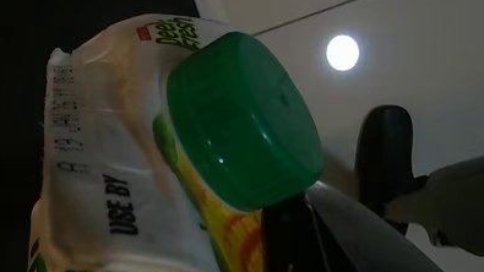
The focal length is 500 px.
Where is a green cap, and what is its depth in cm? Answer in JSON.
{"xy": [246, 132], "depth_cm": 7.1}
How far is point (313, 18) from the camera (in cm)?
64.0
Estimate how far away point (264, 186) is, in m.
0.075
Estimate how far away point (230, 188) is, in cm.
7.5
